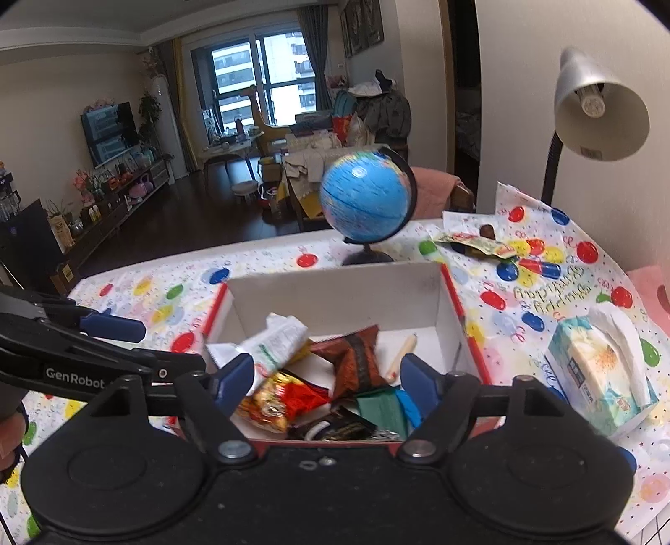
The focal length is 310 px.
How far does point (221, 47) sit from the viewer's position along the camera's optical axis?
363.3 cm

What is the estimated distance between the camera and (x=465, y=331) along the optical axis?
0.284 m

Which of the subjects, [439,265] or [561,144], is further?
[561,144]

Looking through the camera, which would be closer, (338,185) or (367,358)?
(367,358)

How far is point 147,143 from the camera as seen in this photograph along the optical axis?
3613 millimetres

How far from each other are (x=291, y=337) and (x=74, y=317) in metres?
0.228

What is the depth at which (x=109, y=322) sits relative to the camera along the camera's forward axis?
0.615 feet

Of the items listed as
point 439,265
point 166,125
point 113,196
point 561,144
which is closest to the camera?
point 439,265

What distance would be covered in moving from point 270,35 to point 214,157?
7.643 feet

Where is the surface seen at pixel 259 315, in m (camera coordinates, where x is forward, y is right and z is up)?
(0.409, -0.102, -0.058)

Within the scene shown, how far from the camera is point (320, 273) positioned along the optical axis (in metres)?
0.376

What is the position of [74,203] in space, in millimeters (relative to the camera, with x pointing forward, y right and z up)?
(2300, -2638, 740)

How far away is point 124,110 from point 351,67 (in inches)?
120.33

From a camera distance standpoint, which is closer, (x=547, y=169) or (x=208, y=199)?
(x=547, y=169)

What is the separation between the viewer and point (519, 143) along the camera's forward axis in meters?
0.795

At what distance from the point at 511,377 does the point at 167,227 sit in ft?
10.185

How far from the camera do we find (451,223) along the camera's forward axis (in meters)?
0.647

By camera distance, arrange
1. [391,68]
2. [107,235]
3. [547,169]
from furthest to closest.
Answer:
1. [107,235]
2. [391,68]
3. [547,169]

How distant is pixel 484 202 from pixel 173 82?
4.703m

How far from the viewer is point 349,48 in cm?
315.3

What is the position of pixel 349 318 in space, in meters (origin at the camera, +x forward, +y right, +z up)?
(0.413, 0.020, -0.060)

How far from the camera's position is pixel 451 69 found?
65.35 inches

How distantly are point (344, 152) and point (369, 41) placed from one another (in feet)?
4.438
